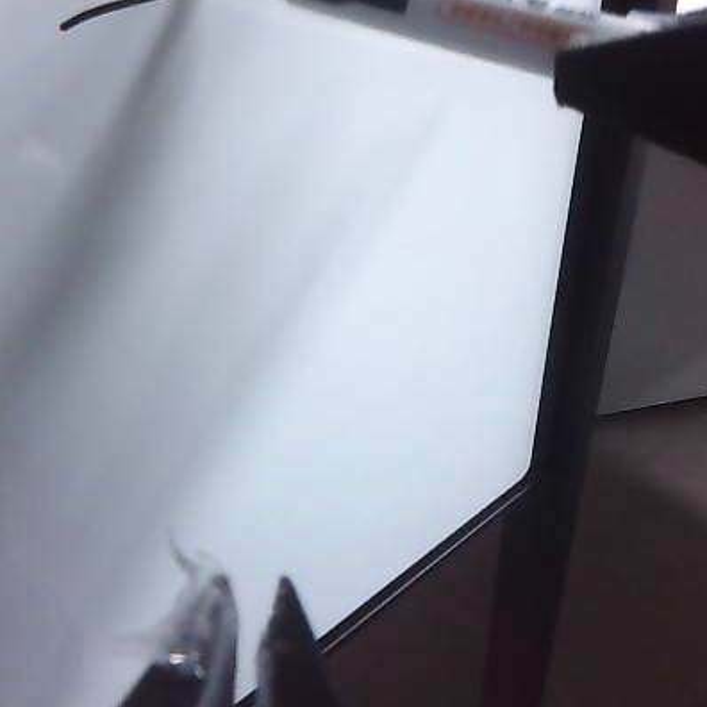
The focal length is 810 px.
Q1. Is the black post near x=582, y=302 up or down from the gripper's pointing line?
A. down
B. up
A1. A

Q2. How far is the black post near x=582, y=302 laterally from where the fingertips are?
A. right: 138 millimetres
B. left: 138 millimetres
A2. A

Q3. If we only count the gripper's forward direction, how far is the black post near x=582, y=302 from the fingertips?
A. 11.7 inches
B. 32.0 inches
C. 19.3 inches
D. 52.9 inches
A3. A

